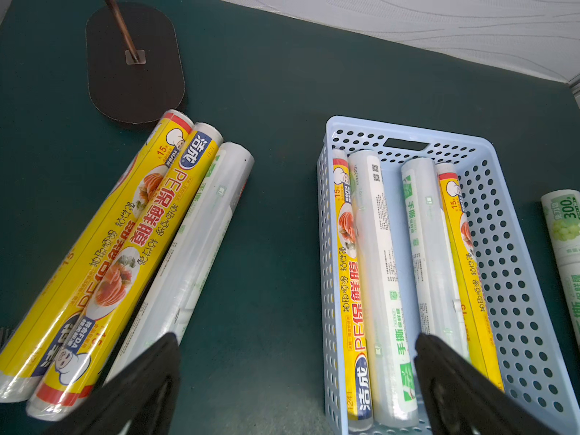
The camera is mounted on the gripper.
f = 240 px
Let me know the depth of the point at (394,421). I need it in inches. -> 9.6 inches
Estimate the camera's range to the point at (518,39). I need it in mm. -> 496 millimetres
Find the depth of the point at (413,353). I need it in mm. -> 308 millimetres
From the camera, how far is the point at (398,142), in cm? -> 34.3 centimetres
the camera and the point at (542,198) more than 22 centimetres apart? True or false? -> True
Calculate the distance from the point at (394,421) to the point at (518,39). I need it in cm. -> 72.2 centimetres
